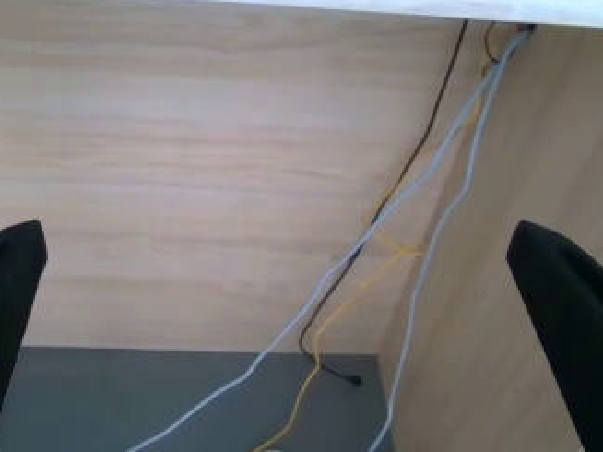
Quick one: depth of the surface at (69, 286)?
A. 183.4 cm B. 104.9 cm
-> B
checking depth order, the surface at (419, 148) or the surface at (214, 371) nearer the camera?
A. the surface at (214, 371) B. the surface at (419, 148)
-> B
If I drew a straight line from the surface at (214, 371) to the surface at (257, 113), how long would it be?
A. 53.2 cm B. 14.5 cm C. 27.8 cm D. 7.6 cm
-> A
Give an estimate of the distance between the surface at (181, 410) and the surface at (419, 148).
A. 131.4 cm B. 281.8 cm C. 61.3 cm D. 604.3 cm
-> C
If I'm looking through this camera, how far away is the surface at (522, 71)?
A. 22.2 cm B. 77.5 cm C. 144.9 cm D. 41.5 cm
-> B
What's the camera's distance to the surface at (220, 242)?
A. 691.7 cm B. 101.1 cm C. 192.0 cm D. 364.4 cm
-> B
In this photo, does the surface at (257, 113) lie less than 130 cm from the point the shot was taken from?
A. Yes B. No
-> A
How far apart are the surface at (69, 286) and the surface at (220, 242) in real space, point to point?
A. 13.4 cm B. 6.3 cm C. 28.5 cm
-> C
